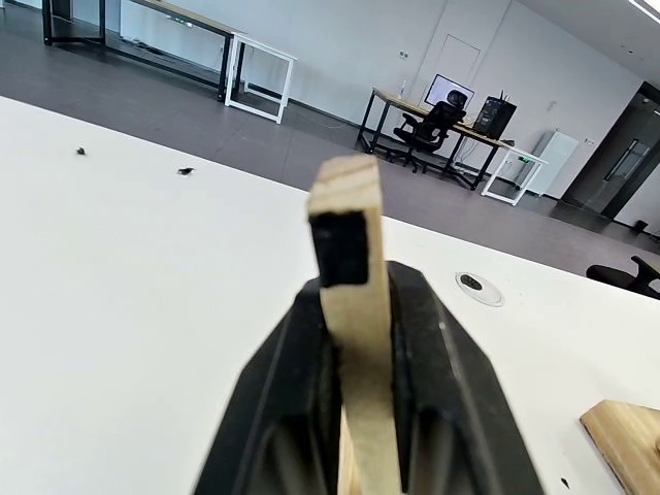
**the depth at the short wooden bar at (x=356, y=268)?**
59 mm, roughly.

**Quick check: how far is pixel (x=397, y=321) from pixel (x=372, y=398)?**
It's about 22 mm.

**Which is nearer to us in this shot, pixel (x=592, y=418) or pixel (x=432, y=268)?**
Going with pixel (x=592, y=418).

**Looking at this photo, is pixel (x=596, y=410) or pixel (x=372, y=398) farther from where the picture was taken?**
Pixel (x=596, y=410) is deeper.

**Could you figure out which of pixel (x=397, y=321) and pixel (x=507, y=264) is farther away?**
Pixel (x=507, y=264) is the farther one.

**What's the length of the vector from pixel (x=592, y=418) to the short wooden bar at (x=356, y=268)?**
Just about 288 mm.

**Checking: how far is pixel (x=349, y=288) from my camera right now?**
60 mm, roughly.

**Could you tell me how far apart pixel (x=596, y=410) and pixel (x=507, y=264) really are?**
It comes to 256 mm.

